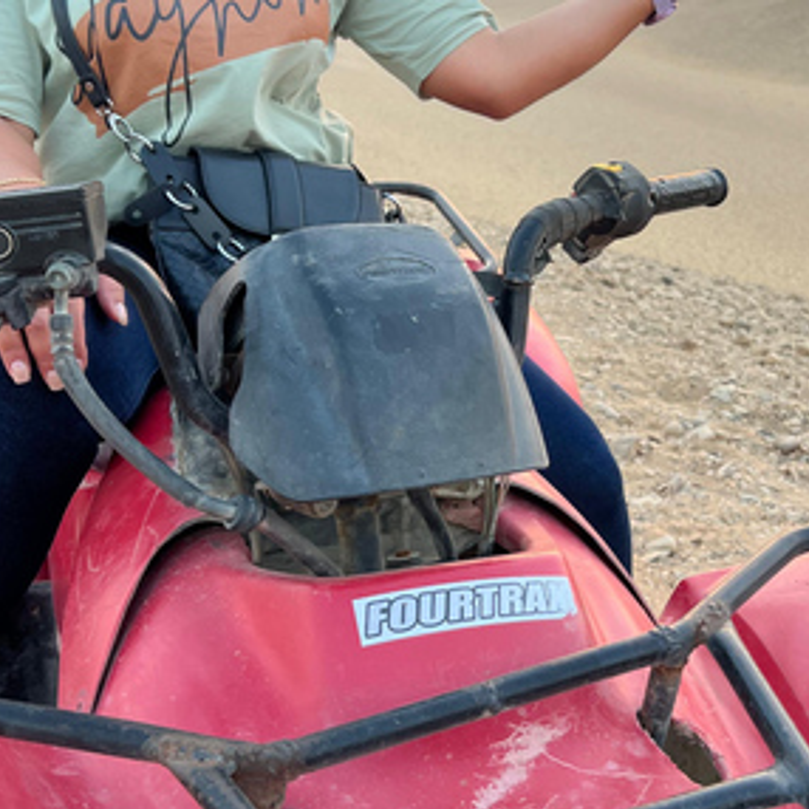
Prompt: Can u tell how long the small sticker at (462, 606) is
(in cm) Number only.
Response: 15

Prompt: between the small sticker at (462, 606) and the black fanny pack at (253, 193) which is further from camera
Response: black fanny pack

